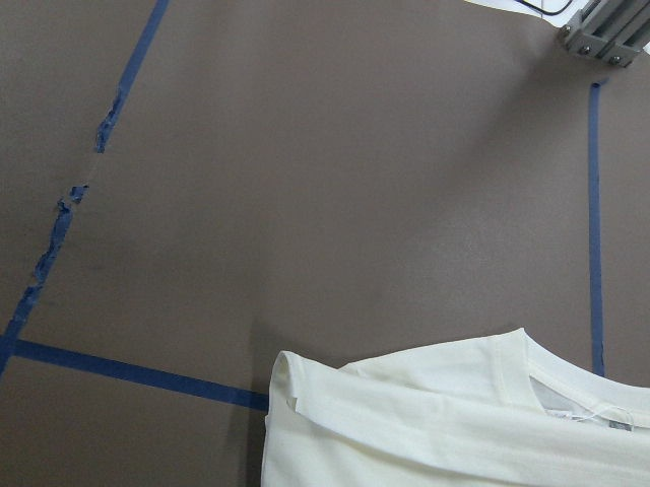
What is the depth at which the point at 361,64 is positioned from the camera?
41.0cm

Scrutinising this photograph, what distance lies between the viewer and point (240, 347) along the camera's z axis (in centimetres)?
31.1

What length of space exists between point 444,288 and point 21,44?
1.225ft

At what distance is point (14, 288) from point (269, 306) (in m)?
0.16

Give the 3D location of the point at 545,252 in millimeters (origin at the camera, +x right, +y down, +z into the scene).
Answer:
(176, 5, 377)

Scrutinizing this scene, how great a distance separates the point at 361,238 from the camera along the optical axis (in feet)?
1.16

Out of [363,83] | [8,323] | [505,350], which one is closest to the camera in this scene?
[8,323]

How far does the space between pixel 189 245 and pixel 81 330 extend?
86mm

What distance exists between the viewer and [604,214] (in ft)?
1.31

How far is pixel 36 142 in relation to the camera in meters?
0.34

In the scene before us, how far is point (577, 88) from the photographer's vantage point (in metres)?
0.44

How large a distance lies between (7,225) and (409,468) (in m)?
0.31

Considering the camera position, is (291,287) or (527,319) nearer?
(291,287)

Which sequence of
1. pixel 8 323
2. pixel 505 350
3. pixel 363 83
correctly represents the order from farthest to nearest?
1. pixel 363 83
2. pixel 505 350
3. pixel 8 323

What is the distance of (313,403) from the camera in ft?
0.99

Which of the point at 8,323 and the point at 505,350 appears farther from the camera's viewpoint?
the point at 505,350

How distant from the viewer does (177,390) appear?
11.64 inches

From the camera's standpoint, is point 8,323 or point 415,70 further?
point 415,70

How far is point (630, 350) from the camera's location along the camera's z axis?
0.36 meters

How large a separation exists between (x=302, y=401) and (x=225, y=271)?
101 millimetres

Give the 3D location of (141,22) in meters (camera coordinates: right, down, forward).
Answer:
(-0.151, -0.184, 0.387)

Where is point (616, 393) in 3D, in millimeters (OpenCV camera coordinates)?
(213, 108, 344)

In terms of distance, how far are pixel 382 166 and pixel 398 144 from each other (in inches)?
1.05
